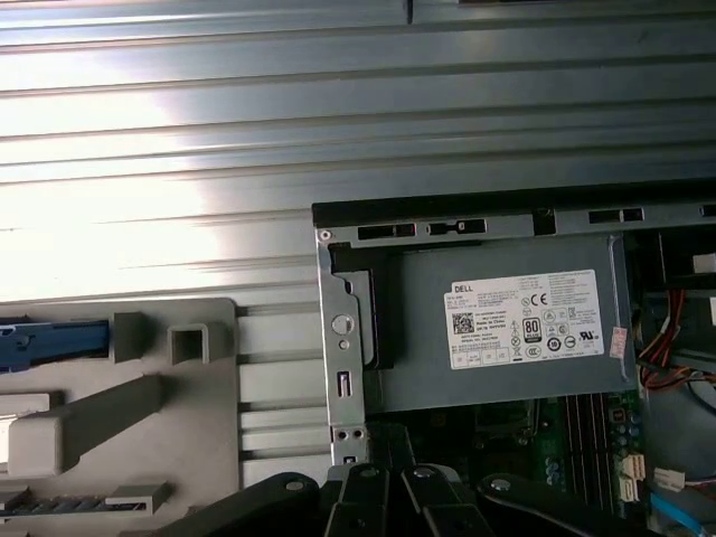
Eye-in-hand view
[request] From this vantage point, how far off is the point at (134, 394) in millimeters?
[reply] 320
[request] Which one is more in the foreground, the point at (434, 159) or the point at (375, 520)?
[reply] point at (375, 520)
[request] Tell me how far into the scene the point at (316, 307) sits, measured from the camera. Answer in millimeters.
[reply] 374
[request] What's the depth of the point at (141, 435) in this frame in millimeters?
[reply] 359
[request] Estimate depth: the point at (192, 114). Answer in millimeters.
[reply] 380
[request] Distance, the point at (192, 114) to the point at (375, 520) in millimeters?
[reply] 377
